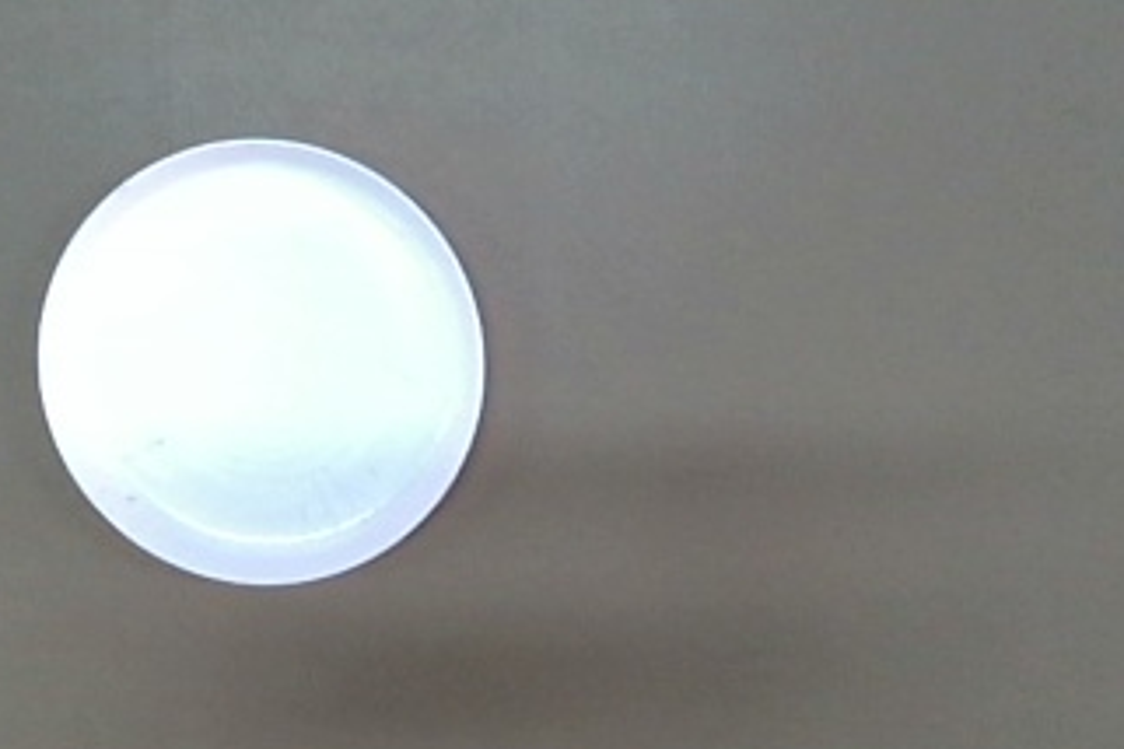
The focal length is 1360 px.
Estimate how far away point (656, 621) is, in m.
0.59
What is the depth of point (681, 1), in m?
0.54
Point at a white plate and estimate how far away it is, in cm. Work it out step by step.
Position in the image: (264, 362)
Opposite edges: (36, 364), (484, 364)
Apparent span = 484 - 36 = 448 px
True span ~ 18.7 cm
Depth = focal length * true span / apparent span = 1360 * 18.7 / 448 = 56.8 cm
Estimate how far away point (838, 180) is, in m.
0.55
